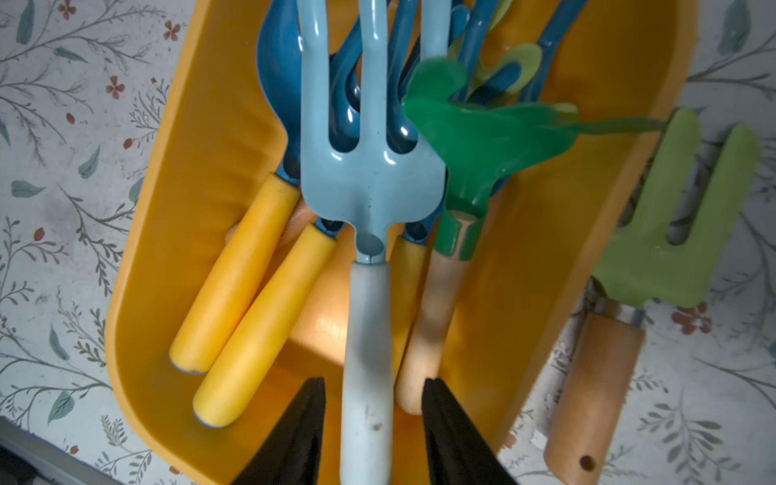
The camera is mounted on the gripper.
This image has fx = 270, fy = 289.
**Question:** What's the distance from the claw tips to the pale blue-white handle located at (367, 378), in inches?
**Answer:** 0.9

